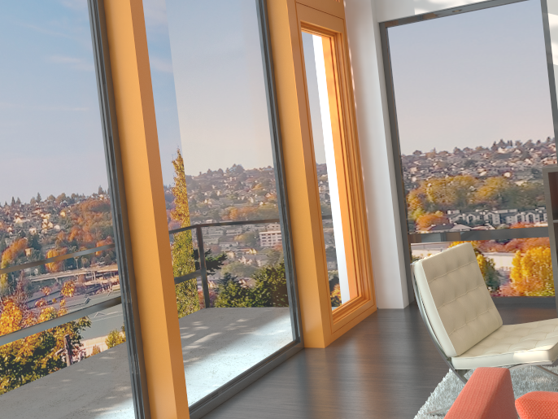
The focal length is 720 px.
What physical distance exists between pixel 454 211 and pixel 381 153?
821mm

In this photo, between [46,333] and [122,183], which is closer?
[46,333]

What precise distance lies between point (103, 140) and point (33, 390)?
1.26 meters

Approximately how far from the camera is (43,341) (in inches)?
124

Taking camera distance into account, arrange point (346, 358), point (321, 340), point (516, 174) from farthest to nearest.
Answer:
1. point (516, 174)
2. point (321, 340)
3. point (346, 358)

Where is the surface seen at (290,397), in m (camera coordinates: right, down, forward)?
(0.07, 1.13, 4.40)

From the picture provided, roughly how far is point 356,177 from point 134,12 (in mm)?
3249

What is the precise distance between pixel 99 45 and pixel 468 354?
2439 millimetres

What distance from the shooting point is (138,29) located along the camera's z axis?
362 cm

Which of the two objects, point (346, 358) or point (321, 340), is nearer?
point (346, 358)

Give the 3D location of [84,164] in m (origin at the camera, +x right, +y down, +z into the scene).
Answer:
(-0.95, -0.22, 3.47)

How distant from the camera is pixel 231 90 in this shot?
15.9ft

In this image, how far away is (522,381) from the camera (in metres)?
4.15

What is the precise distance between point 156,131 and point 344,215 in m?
2.93

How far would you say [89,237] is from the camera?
3.48 metres

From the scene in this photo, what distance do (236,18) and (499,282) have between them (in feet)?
10.7

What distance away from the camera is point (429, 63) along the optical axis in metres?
6.41

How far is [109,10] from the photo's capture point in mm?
3626

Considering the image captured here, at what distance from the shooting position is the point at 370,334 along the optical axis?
5722mm

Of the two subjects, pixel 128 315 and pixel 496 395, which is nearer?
pixel 496 395

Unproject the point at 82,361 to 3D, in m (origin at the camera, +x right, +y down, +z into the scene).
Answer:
(-0.92, 0.71, 3.38)

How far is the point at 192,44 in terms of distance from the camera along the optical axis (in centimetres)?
444

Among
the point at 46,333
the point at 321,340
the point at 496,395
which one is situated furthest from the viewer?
the point at 321,340
